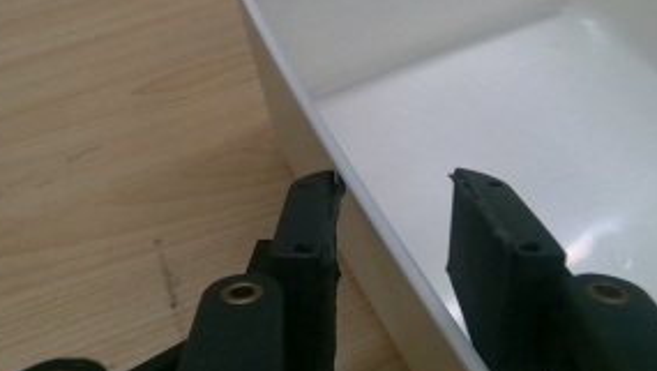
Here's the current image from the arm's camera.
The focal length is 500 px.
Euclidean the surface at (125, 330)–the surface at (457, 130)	6.1 in
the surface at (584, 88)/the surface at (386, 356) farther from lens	the surface at (584, 88)
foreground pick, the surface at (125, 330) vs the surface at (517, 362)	the surface at (517, 362)
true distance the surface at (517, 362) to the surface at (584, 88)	7.5 in
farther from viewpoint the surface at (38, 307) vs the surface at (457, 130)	the surface at (457, 130)
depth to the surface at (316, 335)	3.0 in
